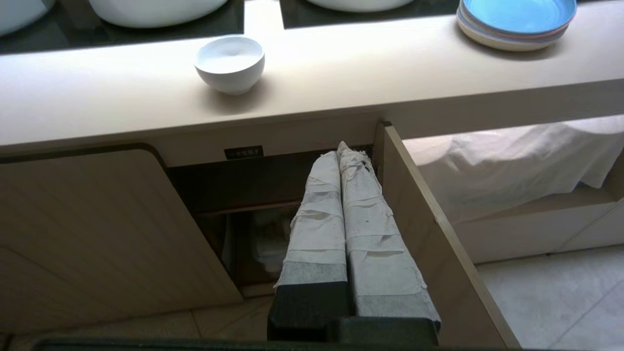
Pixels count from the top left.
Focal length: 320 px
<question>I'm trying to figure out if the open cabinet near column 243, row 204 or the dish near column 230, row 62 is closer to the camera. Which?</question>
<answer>dish</answer>
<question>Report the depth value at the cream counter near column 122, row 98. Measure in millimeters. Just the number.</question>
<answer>536</answer>
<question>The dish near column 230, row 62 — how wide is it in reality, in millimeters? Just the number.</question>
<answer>111</answer>
